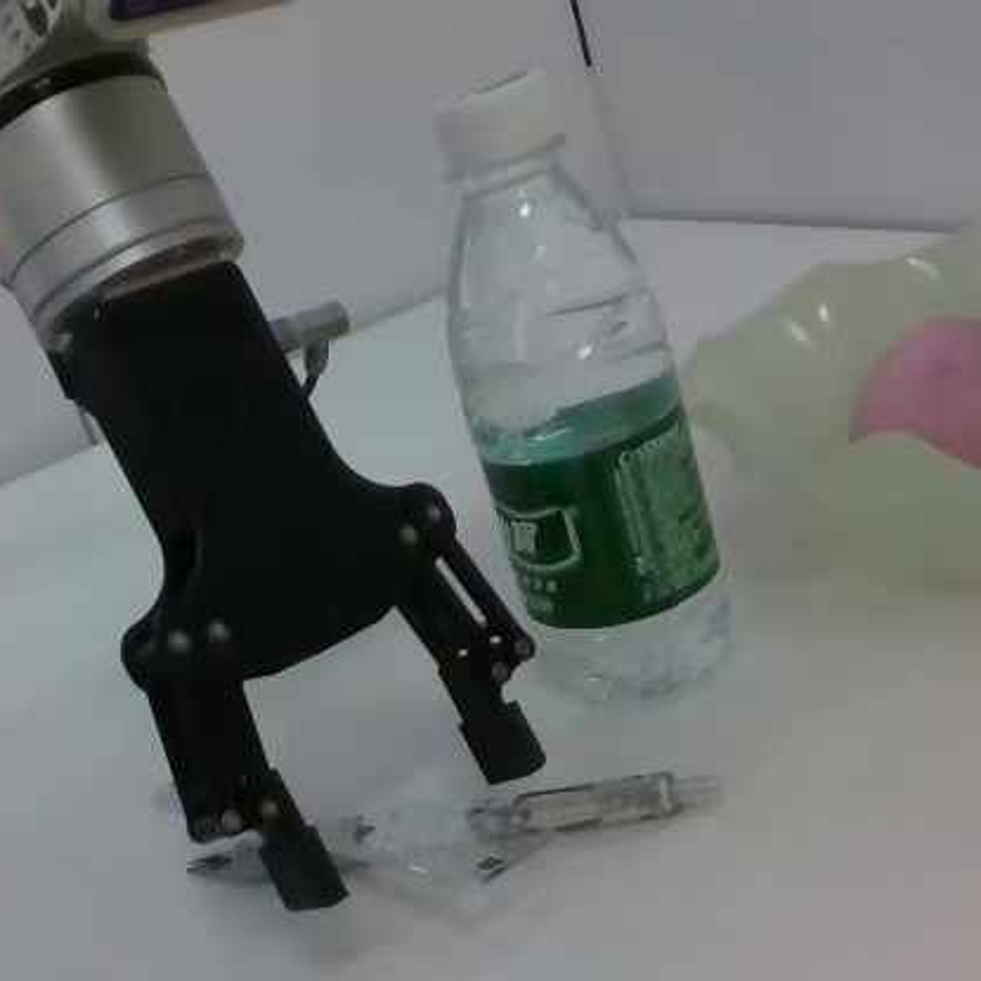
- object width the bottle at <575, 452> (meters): 0.059
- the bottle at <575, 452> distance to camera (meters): 0.390
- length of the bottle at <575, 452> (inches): 7.0
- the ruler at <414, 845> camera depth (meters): 0.387
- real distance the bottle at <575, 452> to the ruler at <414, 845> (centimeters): 11.5
